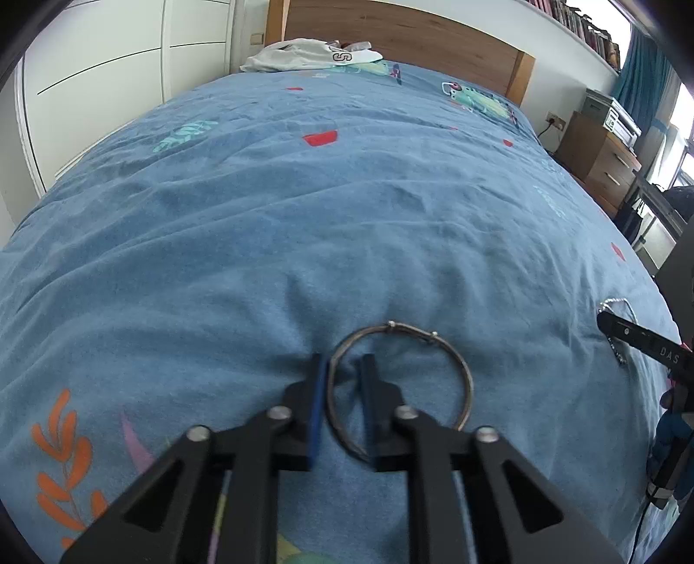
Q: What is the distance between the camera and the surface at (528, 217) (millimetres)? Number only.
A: 225
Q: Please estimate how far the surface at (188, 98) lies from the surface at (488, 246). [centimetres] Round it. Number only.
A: 71
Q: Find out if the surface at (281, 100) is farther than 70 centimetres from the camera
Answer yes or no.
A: No.
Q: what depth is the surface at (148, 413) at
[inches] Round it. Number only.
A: 3
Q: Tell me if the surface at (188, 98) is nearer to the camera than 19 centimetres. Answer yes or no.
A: No.
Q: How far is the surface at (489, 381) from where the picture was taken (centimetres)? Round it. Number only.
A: 12
